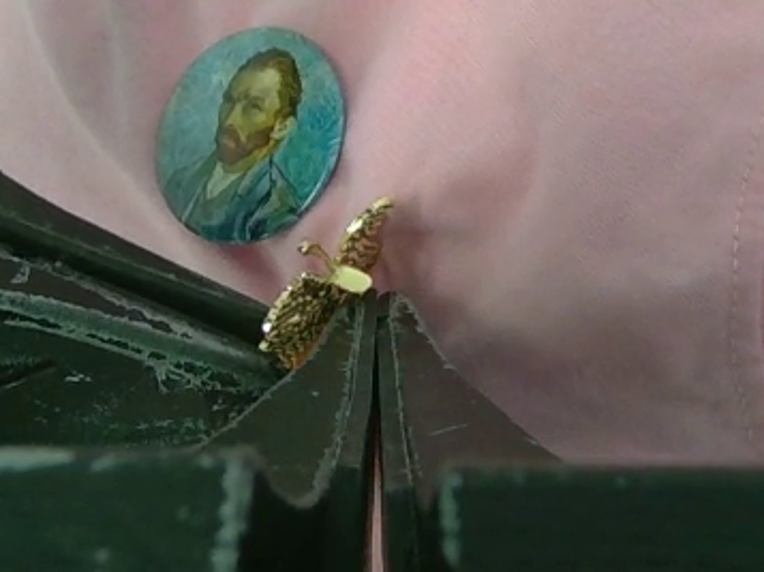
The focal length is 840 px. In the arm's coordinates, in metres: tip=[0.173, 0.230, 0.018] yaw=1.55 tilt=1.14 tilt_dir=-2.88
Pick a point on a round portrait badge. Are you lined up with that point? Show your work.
Round portrait badge: pixel (251, 129)
Going straight down, the gripper lands at: (388, 315)
Error right in the image: about -0.030 m
Error up in the image: about 0.038 m
Image right, in the arm's axes = (cos(yaw), sin(yaw)) = (cos(1.55), sin(1.55)) = (0.021, 1.000)
Image up, in the arm's axes = (-sin(yaw), cos(yaw)) = (-1.000, 0.021)
Move = error right * image right + error up * image up = -0.030 * (0.021, 1.000) + 0.038 * (-1.000, 0.021) = (-0.039, -0.029) m
Goal = tip + move = (0.173, 0.230) + (-0.039, -0.029) = (0.134, 0.201) m
Length of the move = sqrt((-0.039)^2 + (-0.029)^2) = 0.049 m
Lined up (within 0.02 m)? 0.049 >= 0.02, so no
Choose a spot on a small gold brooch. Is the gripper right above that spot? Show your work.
Small gold brooch: pixel (309, 305)
Going straight down, the gripper lands at: (388, 315)
Error right in the image: about -0.004 m
Error up in the image: about 0.001 m
Image right, in the arm's axes = (cos(yaw), sin(yaw)) = (cos(1.55), sin(1.55)) = (0.021, 1.000)
Image up, in the arm's axes = (-sin(yaw), cos(yaw)) = (-1.000, 0.021)
Move = error right * image right + error up * image up = -0.004 * (0.021, 1.000) + 0.001 * (-1.000, 0.021) = (-0.001, -0.004) m
Goal = tip + move = (0.173, 0.230) + (-0.001, -0.004) = (0.172, 0.226) m
Length of the move = sqrt((-0.001)^2 + (-0.004)^2) = 0.004 m
Lined up (within 0.02 m)? 0.004 < 0.02, so yes
